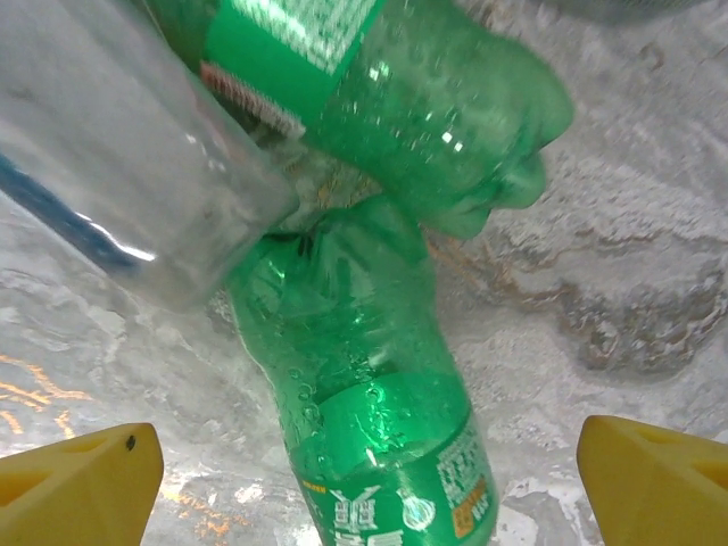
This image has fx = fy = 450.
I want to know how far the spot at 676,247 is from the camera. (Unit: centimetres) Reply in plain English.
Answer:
Looking through the camera, the spot at 676,247 is about 22.5 centimetres away.
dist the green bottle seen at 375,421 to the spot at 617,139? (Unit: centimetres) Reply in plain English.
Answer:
Taking depth into account, the green bottle seen at 375,421 and the spot at 617,139 are 17.9 centimetres apart.
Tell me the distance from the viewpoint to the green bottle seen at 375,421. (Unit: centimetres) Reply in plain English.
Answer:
Looking through the camera, the green bottle seen at 375,421 is about 11.4 centimetres away.
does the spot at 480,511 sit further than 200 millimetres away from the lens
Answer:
No.
